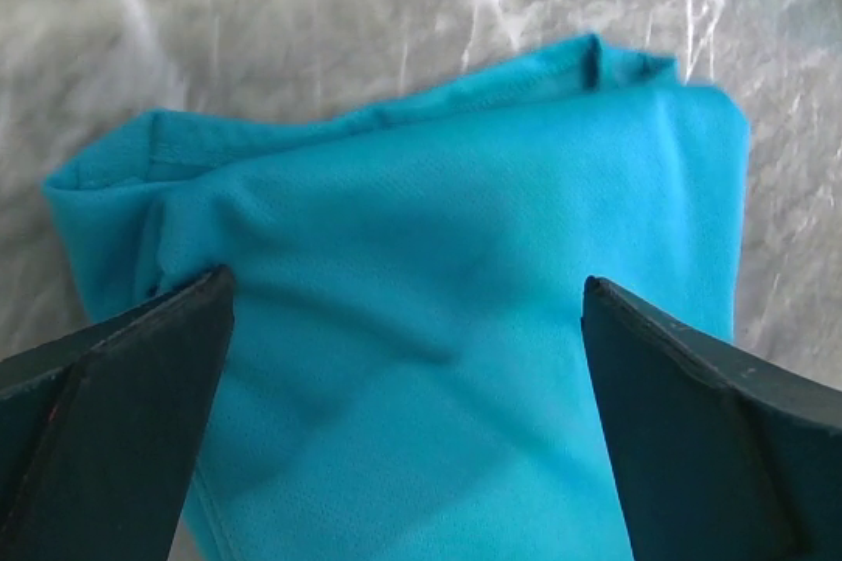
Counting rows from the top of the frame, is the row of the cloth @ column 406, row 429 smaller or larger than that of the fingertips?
larger
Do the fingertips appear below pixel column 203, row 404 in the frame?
no
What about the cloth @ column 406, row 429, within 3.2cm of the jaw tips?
no
